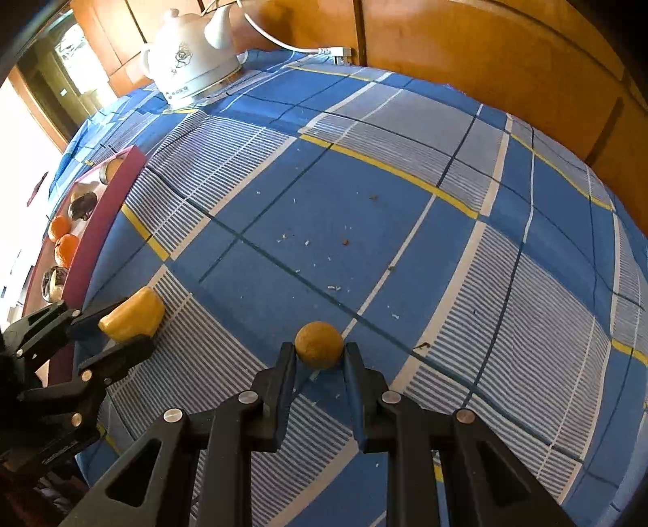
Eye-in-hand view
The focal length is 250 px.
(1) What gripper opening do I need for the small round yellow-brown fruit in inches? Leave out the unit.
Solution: 0.9
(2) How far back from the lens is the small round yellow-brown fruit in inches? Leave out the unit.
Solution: 4.4
